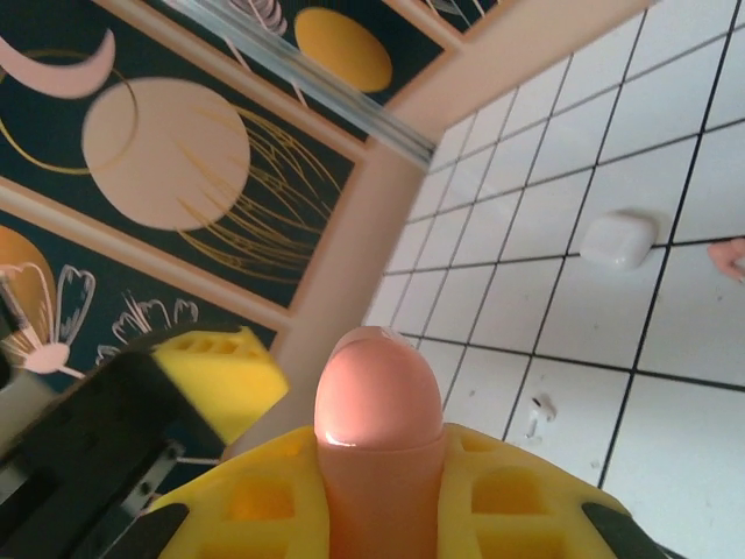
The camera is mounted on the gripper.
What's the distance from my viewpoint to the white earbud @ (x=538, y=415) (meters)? 0.38 meters.
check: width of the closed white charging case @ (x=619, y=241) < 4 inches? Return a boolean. True
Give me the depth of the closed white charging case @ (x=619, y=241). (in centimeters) 36 centimeters.
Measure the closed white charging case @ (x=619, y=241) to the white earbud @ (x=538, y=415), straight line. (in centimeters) 15 centimeters.
